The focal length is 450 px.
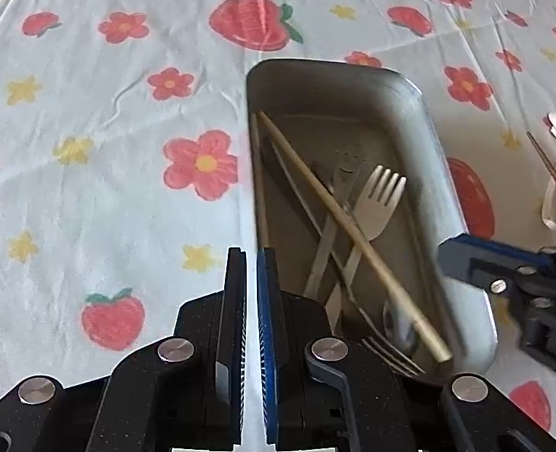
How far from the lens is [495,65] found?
409mm

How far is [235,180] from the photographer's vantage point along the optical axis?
286mm

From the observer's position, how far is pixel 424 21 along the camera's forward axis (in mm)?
419

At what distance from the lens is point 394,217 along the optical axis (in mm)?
295

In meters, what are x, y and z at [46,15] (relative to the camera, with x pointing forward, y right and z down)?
(0.325, -0.206, -0.180)

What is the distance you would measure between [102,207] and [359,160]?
17.5 centimetres

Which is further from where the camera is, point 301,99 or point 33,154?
point 301,99

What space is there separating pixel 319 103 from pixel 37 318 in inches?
9.17

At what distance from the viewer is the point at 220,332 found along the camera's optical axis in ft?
0.30

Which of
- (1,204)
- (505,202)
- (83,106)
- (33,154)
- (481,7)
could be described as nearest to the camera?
(1,204)

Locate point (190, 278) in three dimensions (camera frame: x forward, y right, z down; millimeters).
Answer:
(251, -49, 31)

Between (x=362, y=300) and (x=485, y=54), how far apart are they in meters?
0.32

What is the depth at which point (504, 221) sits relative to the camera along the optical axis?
12.36 inches

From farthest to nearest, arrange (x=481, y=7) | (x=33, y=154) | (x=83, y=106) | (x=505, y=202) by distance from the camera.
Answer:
(x=481, y=7) > (x=505, y=202) > (x=83, y=106) > (x=33, y=154)

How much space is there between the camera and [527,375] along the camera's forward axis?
0.26 m

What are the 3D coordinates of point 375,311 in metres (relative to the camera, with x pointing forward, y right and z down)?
(0.262, 0.058, 0.052)

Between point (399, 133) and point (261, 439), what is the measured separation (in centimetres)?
22.2

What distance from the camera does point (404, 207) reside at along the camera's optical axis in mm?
300

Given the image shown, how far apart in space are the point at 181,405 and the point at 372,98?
0.898 feet

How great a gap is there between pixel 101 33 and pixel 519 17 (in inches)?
19.97

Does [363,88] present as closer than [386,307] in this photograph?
No

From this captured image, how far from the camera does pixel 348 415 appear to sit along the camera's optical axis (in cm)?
6.9

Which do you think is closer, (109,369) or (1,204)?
(109,369)
